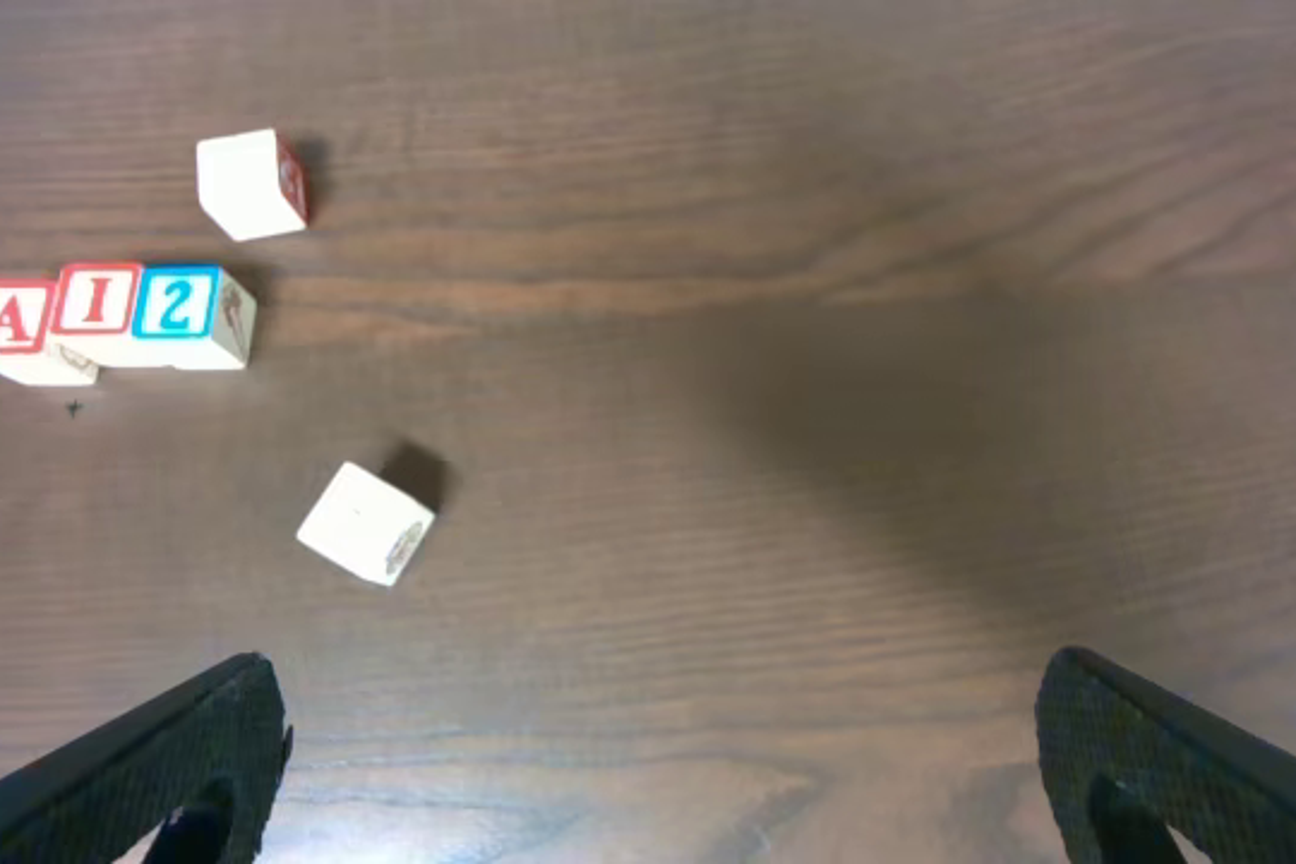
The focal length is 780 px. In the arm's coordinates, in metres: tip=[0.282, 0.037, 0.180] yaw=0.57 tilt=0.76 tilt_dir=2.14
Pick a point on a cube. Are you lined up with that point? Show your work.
Cube: pixel (363, 529)
Going straight down, the gripper lands at: (648, 701)
Error right in the picture ≈ -0.097 m
Error up in the picture ≈ 0.055 m
Picture right, in the arm's axes = (cos(yaw), sin(yaw)) = (cos(0.57), sin(0.57)) = (0.842, 0.540)
Picture up, in the arm's axes = (-sin(yaw), cos(yaw)) = (-0.540, 0.842)
Move = error right × picture right + error up × picture up = -0.097 × (0.842, 0.540) + 0.055 × (-0.540, 0.842) = (-0.111, -0.006) m
Target = tip + move = (0.282, 0.037) + (-0.111, -0.006) = (0.171, 0.031) m
Length of the move = √((-0.111)² + (-0.006)²) = 0.111 m
Lined up (within 0.02 m)? 0.111 ≥ 0.02, so no
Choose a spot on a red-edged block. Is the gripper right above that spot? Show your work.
Red-edged block: pixel (8, 344)
Going straight down, the gripper lands at: (648, 701)
Error right in the picture ≈ -0.233 m
Error up in the picture ≈ 0.121 m
Picture right, in the arm's axes = (cos(yaw), sin(yaw)) = (cos(0.57), sin(0.57)) = (0.842, 0.540)
Picture up, in the arm's axes = (-sin(yaw), cos(yaw)) = (-0.540, 0.842)
Move = error right × picture right + error up × picture up = -0.233 × (0.842, 0.540) + 0.121 × (-0.540, 0.842) = (-0.262, -0.024) m
Target = tip + move = (0.282, 0.037) + (-0.262, -0.024) = (0.020, 0.013) m
Length of the move = √((-0.262)² + (-0.024)²) = 0.263 m
Lined up (within 0.02 m)? 0.263 ≥ 0.02, so no
